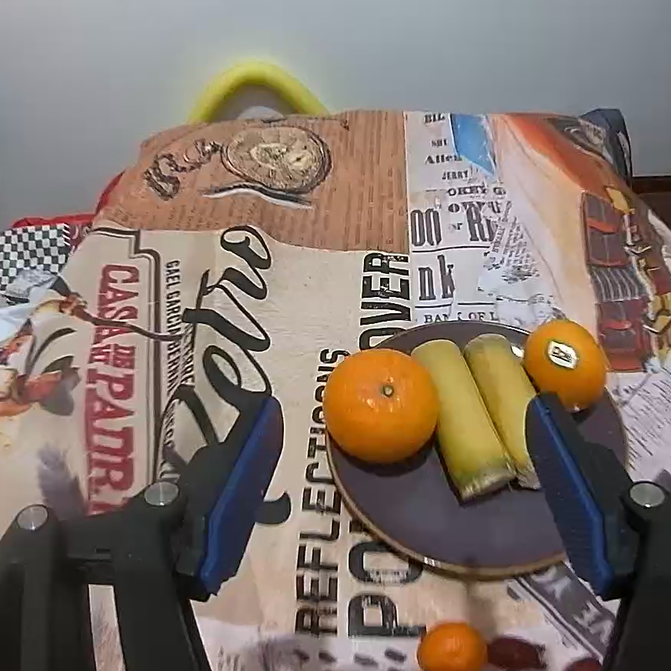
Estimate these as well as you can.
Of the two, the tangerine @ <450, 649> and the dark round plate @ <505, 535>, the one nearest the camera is the tangerine.
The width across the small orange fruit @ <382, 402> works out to 6.5 centimetres.
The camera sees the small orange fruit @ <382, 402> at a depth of 25.0 centimetres.
